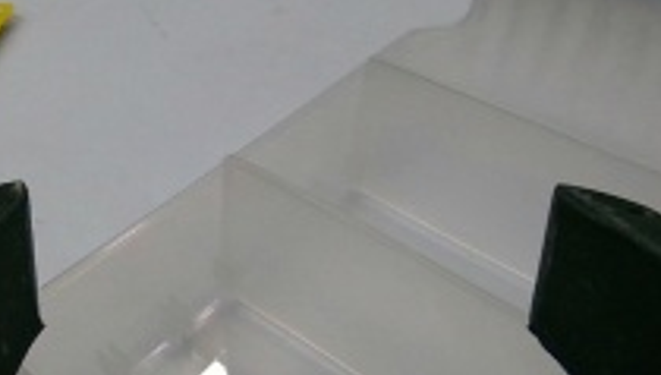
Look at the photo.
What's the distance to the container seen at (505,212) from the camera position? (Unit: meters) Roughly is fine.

0.25 meters.

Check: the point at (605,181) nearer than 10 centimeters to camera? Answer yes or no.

No.

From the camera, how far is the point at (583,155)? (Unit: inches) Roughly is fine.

9 inches.

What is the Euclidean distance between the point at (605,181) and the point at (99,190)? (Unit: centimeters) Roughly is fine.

19 centimeters.

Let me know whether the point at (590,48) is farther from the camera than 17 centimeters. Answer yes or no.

Yes.

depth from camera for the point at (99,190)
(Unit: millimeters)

274 millimeters.

